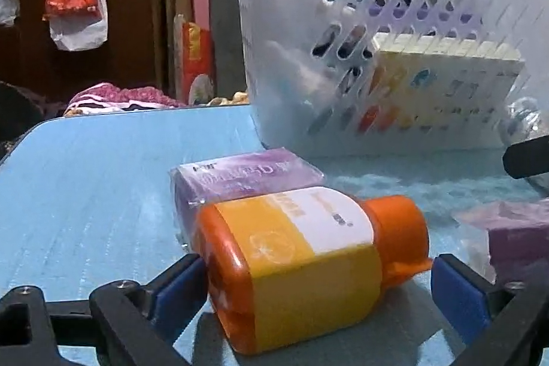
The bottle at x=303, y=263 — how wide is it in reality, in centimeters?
The bottle at x=303, y=263 measures 4.8 cm across.
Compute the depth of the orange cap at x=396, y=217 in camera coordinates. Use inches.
Measured from the camera, the orange cap at x=396, y=217 is 5.9 in away.
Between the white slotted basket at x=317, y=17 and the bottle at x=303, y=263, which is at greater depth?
Between the bottle at x=303, y=263 and the white slotted basket at x=317, y=17, the one that lies farther from the camera is the white slotted basket.
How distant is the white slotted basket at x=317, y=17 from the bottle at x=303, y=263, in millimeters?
The distance from the bottle at x=303, y=263 to the white slotted basket at x=317, y=17 is 173 mm.
